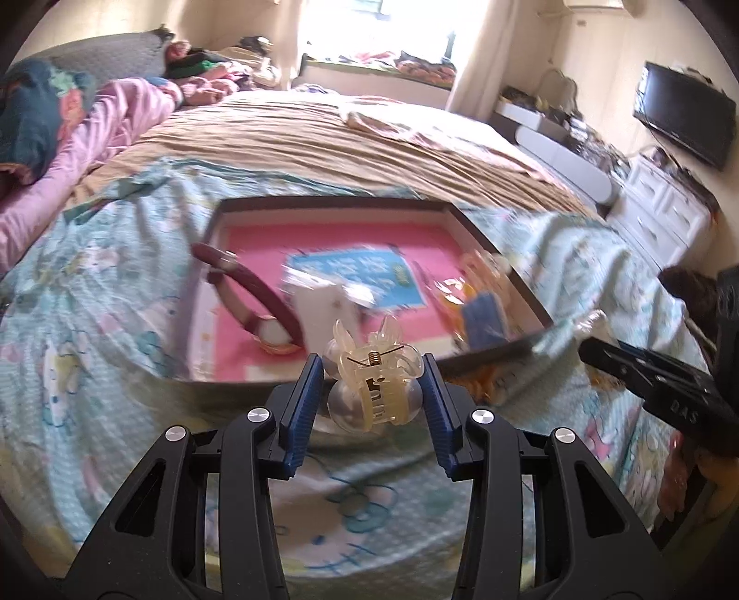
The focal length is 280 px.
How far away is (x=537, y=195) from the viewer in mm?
620

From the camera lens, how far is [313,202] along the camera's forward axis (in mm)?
320

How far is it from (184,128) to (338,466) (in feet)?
3.267

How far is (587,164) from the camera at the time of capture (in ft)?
4.075

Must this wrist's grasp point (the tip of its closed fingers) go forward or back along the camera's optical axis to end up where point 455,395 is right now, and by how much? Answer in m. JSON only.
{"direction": "back", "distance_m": 0.042}

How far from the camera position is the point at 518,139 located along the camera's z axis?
189.7 centimetres

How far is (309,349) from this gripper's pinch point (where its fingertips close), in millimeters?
79

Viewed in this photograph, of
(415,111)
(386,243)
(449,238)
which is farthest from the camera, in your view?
(415,111)

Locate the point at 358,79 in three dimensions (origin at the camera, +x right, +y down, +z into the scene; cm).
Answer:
(-10.3, -205.6, 214.9)

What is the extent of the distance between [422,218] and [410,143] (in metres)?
0.441

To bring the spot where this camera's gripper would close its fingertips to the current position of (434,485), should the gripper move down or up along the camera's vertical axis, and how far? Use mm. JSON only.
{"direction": "down", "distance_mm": 86}

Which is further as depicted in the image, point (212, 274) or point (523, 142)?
point (523, 142)

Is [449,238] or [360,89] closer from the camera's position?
[449,238]

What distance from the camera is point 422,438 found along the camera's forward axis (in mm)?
170

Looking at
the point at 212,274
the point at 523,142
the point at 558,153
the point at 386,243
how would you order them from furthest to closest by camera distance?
1. the point at 523,142
2. the point at 558,153
3. the point at 386,243
4. the point at 212,274

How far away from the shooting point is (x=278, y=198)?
0.302m

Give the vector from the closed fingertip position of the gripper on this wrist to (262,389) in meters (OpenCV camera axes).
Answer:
(-0.060, 0.019, 0.017)

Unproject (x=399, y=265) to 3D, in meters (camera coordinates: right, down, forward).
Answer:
(0.032, -0.031, 0.299)

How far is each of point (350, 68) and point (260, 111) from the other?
1898mm

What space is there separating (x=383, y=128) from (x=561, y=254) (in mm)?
621

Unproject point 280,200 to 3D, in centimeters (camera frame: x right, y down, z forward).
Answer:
(-10.2, -10.9, 30.5)

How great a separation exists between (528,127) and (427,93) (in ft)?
3.480

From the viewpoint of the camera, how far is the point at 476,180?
0.582 metres

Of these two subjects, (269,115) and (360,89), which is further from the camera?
(360,89)

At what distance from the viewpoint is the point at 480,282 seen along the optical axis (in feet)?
0.938

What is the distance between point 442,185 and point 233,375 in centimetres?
49.9

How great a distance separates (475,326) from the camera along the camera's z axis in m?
0.219
